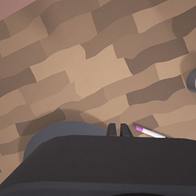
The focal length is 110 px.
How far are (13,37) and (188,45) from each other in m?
0.313

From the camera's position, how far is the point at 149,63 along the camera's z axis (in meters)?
0.184

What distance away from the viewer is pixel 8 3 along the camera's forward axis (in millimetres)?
1080

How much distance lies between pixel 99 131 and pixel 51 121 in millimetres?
104

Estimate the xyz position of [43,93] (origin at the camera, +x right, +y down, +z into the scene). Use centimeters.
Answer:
(-10.7, -0.9, 22.3)

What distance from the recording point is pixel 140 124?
20.8 cm

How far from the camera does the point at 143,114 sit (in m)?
0.203

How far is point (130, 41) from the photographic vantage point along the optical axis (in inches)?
7.15

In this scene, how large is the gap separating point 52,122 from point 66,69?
115 mm

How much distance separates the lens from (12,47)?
214 millimetres

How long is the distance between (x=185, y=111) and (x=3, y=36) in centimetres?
37.0

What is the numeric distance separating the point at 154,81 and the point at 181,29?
95mm

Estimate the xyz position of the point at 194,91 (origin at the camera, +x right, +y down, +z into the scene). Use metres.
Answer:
(0.171, -0.010, 0.172)

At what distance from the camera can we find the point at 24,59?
0.215 m

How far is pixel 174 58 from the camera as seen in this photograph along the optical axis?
17.6cm

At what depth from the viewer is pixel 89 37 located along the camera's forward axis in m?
0.190

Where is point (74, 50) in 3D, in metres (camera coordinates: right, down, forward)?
(-0.041, -0.087, 0.198)
